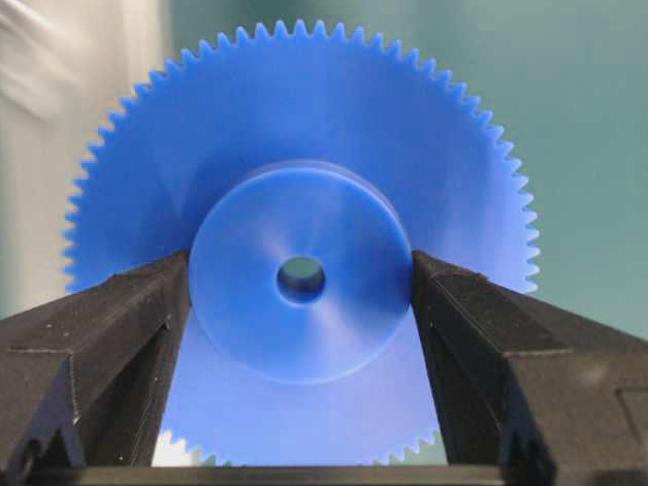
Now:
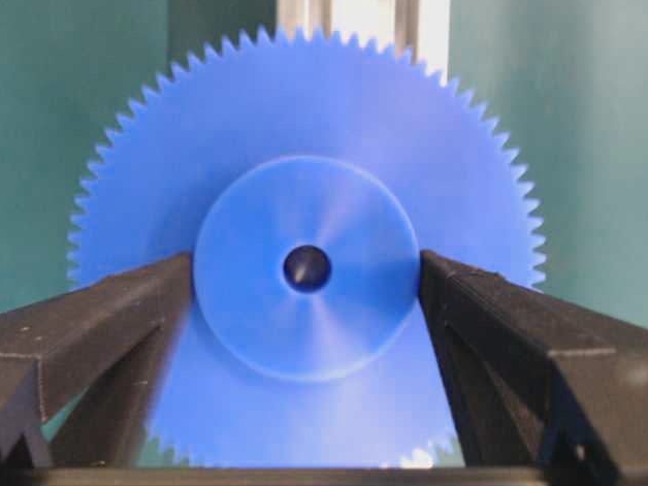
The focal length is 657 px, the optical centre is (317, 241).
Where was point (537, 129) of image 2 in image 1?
[247, 16]
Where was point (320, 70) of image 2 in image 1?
out of view
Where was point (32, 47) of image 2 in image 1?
out of view
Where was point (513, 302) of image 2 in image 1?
on the gripper
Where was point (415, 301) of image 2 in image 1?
moved
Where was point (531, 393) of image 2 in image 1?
on the gripper
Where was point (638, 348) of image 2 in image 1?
on the gripper
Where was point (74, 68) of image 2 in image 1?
out of view
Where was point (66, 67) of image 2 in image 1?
out of view
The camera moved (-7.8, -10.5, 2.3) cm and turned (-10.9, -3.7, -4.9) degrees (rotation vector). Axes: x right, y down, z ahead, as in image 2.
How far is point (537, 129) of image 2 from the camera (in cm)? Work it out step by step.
In image 1: (247, 16)
Lens distortion: small
Without the rotation = (247, 16) rotated by (10.9, 3.7, 4.9) degrees = (312, -138)
Disparity in y = -138 − 129 = -267 px
Pixels from centre = -138 − 241 = -379 px
Depth = (focal length × move down − pixels from centre × move ahead) ÷ disparity = (657 × (-10.5) − (-379) × 2.3) ÷ (-267) = (-6898.5 − (-871.7)) ÷ (-267) = -6026.8 ÷ (-267) = 22.6 cm
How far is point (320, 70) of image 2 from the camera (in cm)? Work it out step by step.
In image 1: out of view, so can't triangulate
Depth by eye ≈ 15.7 cm
